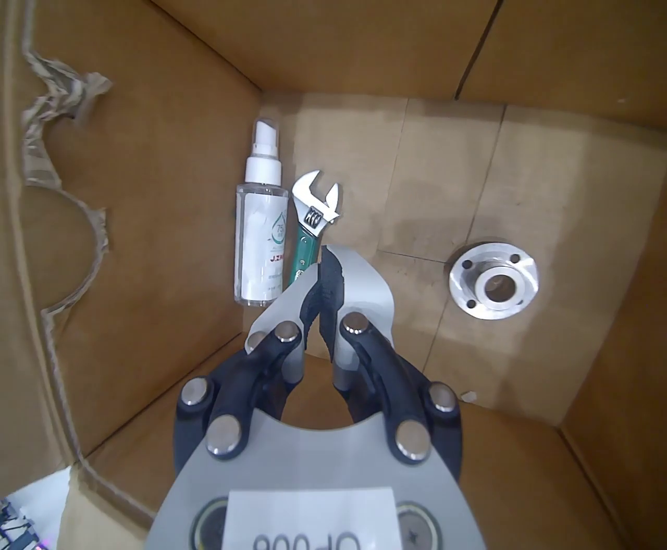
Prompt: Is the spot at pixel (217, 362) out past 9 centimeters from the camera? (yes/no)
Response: yes

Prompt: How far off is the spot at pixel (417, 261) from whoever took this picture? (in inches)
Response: 7.4

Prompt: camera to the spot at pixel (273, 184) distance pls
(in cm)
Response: 17.3

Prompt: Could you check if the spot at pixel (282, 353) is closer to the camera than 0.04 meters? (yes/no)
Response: no

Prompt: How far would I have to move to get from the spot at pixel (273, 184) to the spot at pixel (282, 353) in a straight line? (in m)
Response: 0.126

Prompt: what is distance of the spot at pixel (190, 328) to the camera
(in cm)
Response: 18.1

